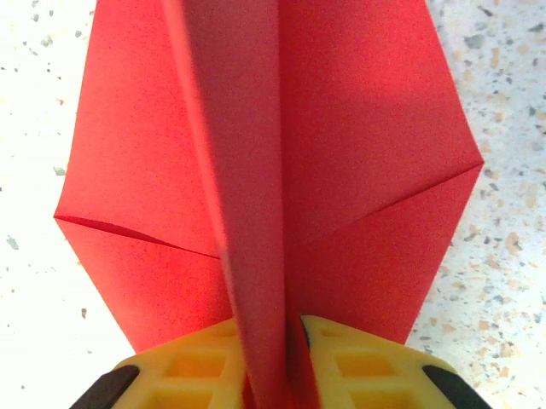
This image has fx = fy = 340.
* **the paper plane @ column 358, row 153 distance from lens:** 8 cm
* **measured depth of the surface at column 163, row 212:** 9 cm
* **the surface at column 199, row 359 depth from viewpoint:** 7 cm
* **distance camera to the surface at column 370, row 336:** 7 cm
